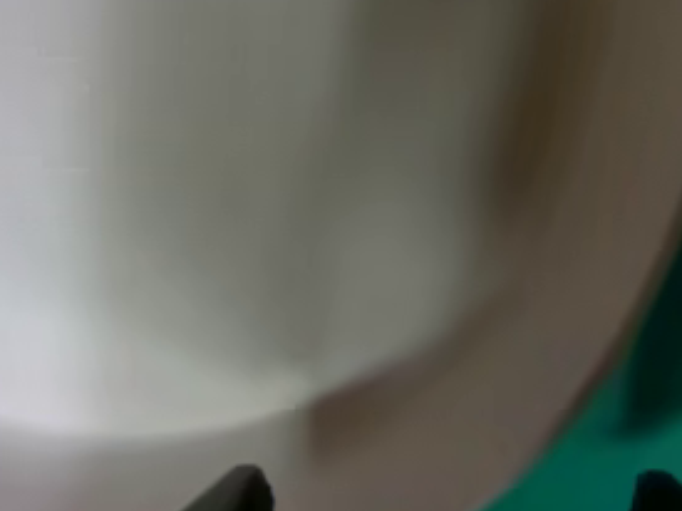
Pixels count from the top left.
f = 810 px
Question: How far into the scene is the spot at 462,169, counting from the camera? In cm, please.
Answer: 9.0

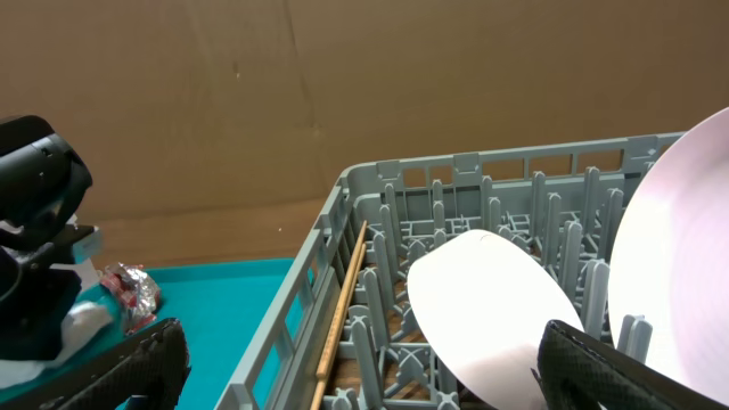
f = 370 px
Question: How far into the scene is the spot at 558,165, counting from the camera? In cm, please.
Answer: 43.6

